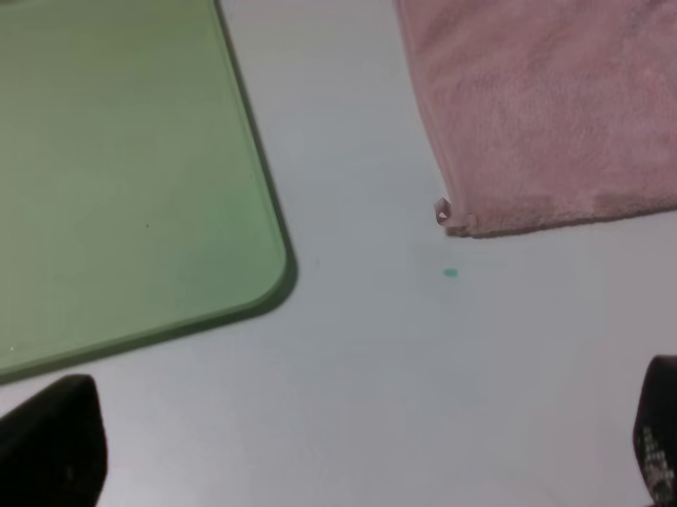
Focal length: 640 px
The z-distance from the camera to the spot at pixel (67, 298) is 42.1 centimetres.
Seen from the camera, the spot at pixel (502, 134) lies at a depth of 47.5 centimetres.
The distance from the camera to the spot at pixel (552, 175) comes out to 45.5 centimetres.
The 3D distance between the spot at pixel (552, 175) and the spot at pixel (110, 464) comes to 34.2 centimetres.
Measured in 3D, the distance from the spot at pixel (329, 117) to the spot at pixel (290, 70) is 6.3 centimetres.
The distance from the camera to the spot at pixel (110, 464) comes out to 37.3 centimetres.
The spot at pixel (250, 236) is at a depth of 43.9 centimetres.
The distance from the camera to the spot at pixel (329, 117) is 49.8 centimetres.
